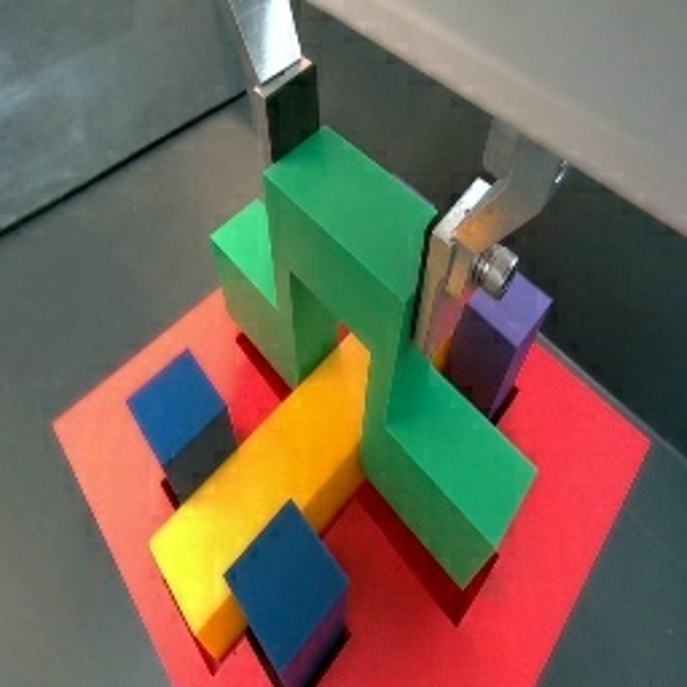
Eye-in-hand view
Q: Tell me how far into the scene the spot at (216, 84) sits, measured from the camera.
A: approximately 17.9 in
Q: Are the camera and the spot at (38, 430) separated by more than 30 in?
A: no
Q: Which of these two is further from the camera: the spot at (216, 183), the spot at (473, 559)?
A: the spot at (216, 183)
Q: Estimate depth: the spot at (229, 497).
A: approximately 6.8 in
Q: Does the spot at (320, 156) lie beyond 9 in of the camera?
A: no
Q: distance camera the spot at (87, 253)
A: approximately 14.1 in
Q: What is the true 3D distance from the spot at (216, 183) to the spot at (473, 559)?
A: approximately 13.5 in
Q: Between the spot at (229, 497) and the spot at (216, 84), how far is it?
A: approximately 15.4 in
